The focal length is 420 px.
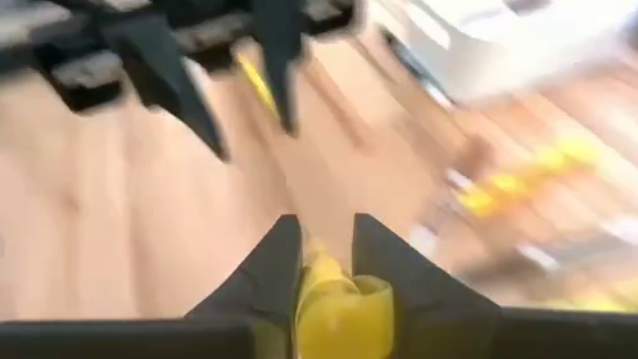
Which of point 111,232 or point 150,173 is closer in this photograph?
point 111,232

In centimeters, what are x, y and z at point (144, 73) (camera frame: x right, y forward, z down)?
(-8.2, 18.8, -5.0)

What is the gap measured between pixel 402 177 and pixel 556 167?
11.5 cm

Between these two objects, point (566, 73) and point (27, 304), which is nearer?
point (27, 304)

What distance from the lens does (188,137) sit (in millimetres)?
413

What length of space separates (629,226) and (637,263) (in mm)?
29

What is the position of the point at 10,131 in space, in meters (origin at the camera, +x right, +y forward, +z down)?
(-0.358, 0.452, -0.056)

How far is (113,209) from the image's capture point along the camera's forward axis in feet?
1.19

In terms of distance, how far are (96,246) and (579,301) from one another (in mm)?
355

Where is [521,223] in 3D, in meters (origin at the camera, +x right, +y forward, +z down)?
(0.146, 0.318, 0.032)

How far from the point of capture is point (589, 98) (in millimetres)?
392

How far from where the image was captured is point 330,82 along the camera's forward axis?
44.6 centimetres

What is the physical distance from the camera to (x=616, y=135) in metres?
0.36

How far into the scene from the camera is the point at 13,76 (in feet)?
1.69

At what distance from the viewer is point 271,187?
0.36m

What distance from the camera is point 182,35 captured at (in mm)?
209

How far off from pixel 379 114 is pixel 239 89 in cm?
15.9

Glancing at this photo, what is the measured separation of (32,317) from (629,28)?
546 millimetres

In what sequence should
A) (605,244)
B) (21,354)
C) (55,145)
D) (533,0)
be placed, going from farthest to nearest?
(533,0), (55,145), (605,244), (21,354)

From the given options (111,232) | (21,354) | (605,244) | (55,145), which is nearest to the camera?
(21,354)

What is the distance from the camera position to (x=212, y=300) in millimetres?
63

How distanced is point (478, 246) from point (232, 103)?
0.905 ft

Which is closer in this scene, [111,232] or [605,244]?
[605,244]
